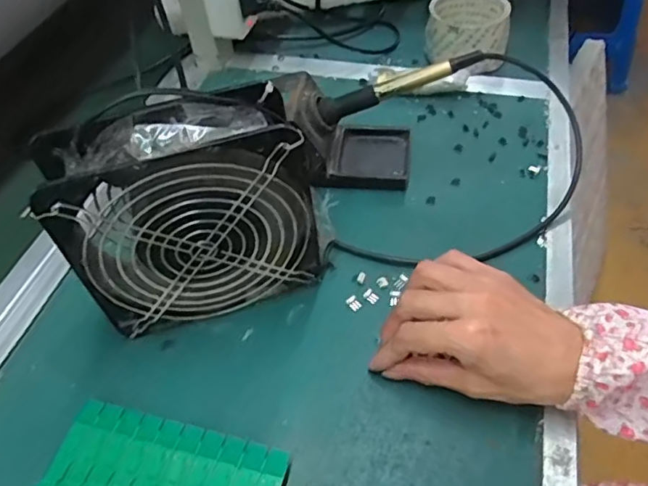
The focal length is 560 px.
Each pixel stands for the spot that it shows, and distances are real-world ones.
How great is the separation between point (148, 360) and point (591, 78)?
35.79 inches

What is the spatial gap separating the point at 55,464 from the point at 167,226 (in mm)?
153

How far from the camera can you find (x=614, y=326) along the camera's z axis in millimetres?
325

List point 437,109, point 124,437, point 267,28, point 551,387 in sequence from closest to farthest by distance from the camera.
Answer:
point 551,387, point 124,437, point 437,109, point 267,28

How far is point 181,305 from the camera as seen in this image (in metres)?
0.395

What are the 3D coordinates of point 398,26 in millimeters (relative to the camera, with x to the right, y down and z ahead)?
(91, -266, 679)

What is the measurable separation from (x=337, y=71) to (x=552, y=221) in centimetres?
29.2

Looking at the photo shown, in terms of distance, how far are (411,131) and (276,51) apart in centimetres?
21.7

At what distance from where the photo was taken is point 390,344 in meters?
0.347

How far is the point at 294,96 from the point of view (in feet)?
1.505

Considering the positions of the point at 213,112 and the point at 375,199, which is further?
the point at 375,199

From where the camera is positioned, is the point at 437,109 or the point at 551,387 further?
the point at 437,109

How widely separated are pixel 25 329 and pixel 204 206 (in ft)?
0.617

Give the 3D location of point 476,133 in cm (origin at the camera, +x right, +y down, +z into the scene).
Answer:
(14.8, -10.6, 52.9)

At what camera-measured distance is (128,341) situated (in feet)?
1.346

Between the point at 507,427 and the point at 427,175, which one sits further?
the point at 427,175

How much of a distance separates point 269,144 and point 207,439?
0.181 meters

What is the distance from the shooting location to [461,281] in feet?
1.121

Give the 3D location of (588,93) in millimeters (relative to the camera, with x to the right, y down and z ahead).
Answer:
(471, -267, 956)

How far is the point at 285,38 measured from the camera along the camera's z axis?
2.111 ft

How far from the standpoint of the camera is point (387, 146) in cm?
51.0

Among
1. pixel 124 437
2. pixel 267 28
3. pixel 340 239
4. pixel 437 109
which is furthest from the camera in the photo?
pixel 267 28

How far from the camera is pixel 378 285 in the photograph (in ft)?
1.377
